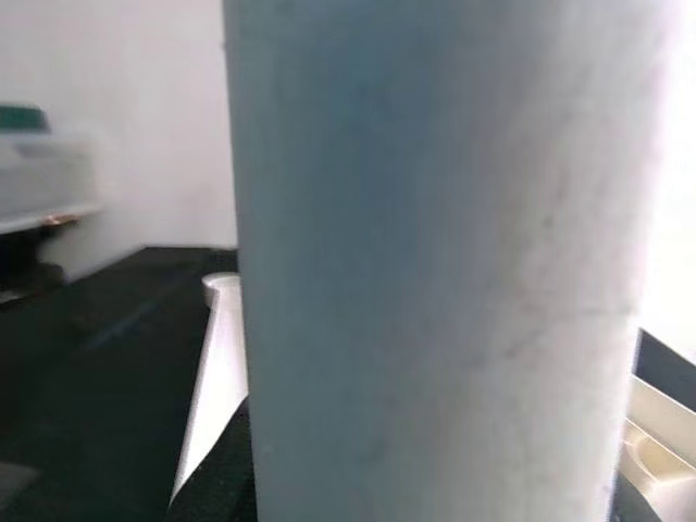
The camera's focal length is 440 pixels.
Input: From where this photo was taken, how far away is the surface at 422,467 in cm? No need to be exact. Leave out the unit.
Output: 6
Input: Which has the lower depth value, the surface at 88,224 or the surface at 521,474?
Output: surface at 521,474
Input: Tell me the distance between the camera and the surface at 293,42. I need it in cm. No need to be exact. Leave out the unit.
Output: 5
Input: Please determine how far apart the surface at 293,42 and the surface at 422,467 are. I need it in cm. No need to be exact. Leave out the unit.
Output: 6
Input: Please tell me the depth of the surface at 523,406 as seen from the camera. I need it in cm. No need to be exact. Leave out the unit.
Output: 6
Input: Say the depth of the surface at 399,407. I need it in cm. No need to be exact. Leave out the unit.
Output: 6
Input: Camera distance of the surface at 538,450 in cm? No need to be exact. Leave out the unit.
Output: 6
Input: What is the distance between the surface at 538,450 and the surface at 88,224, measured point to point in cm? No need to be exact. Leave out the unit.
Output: 93
